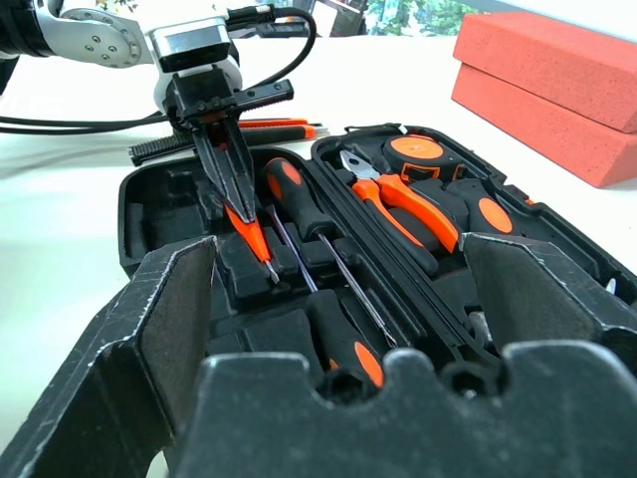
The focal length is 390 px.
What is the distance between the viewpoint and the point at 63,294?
23.1 centimetres

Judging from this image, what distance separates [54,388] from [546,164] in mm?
464

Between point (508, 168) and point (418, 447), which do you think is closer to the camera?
point (418, 447)

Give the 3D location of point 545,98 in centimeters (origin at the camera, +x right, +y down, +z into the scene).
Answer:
(23.2, -14.0, 39.3)

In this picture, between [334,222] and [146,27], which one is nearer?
[146,27]

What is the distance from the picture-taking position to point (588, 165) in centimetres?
38.3

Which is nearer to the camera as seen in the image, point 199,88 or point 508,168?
point 199,88

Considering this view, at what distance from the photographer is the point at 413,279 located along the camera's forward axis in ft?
0.758

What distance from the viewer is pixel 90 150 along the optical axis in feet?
1.148

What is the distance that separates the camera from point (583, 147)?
38.0 cm

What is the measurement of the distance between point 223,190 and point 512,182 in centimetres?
28.1

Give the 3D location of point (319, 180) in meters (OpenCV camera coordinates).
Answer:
(0.004, -0.043, 0.298)

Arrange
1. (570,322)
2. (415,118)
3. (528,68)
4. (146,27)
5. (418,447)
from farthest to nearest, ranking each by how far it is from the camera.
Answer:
(415,118) → (528,68) → (146,27) → (570,322) → (418,447)

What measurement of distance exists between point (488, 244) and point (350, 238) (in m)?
0.173

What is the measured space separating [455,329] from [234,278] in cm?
12.5

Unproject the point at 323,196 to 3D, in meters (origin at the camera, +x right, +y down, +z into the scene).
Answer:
(0.006, -0.030, 0.289)

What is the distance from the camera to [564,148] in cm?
39.6

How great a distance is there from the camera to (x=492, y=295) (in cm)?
8.9

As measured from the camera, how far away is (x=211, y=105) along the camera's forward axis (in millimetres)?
248

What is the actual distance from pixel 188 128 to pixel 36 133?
198 millimetres

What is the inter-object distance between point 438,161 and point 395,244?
115 mm

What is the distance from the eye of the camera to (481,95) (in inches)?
18.36

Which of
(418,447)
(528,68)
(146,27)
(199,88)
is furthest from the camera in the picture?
(528,68)
